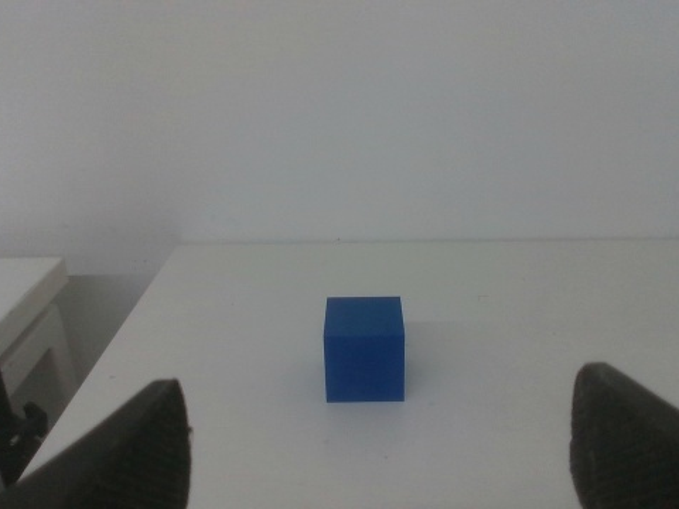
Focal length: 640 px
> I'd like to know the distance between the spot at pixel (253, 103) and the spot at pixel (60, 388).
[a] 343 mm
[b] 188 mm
a
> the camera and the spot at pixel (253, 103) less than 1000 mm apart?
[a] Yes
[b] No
a
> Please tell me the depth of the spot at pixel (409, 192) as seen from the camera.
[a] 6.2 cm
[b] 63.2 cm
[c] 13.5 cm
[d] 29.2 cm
b
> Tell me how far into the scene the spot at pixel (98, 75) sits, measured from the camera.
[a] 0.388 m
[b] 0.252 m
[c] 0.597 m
c
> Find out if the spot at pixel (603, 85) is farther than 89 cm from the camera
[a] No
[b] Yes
a
